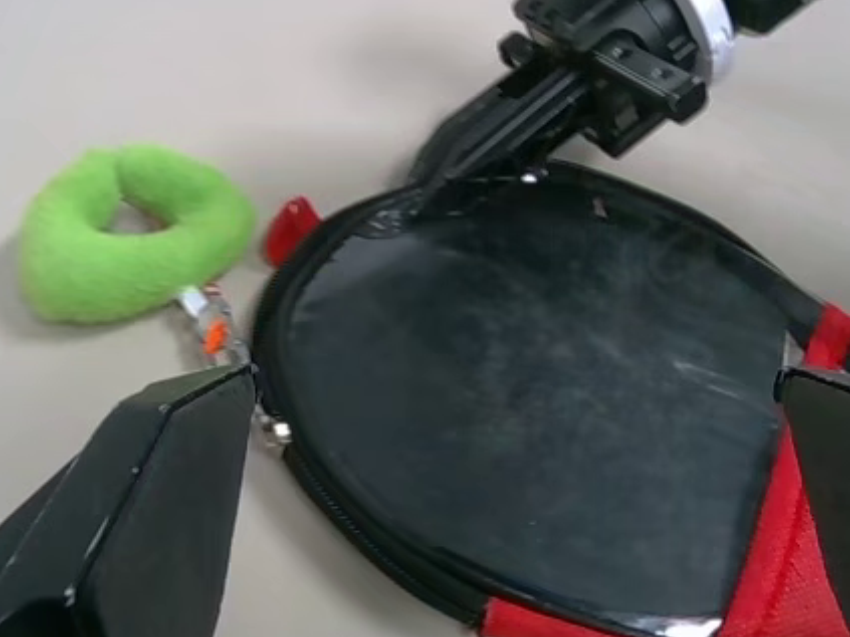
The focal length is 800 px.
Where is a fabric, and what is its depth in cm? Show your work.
Location: (83, 272)
Endpoints: (21, 235), (250, 235)
Size in pixels = 250 - 21 = 229 px
Actual size ~ 6.7 cm
Distance from the camera = focal length * actual size / size in pixels = 800 * 6.7 / 229 = 23.4 cm
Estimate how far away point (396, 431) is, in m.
0.212
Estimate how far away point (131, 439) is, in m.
0.073
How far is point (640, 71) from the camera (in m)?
0.246
